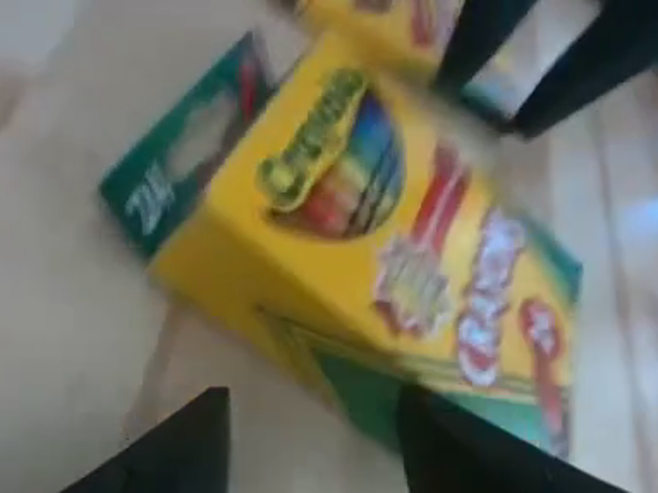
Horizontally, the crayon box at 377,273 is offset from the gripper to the right.
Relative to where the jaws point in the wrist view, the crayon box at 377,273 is 2.5 cm up.
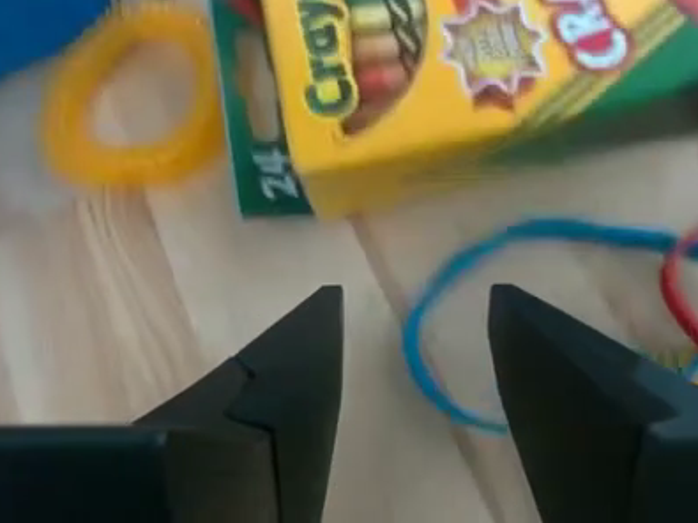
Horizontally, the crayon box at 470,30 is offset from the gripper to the right.
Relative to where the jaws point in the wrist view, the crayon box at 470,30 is 5.0 cm up.
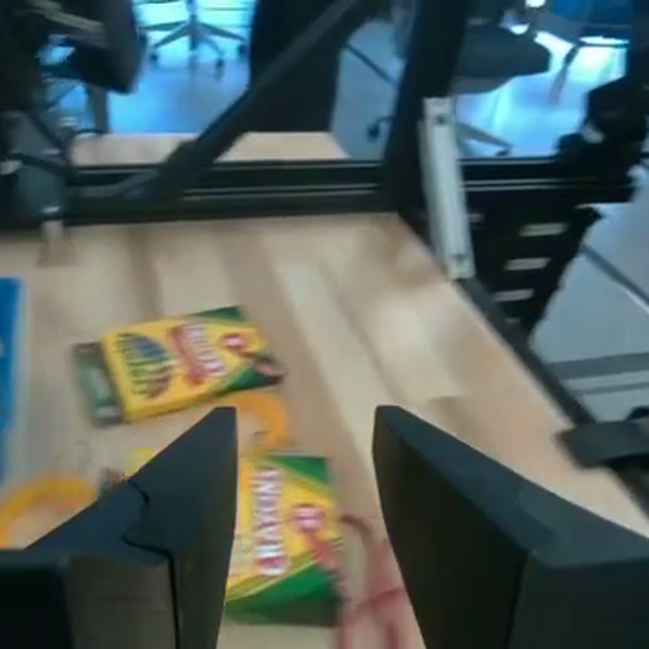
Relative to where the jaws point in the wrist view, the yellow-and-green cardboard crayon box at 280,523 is 11.4 cm down.
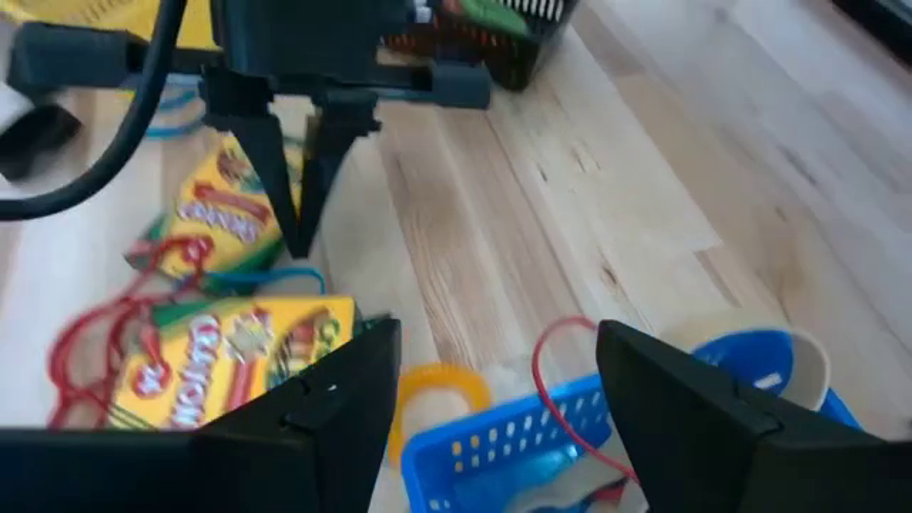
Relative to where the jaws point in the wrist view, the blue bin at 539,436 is 8.1 cm down.
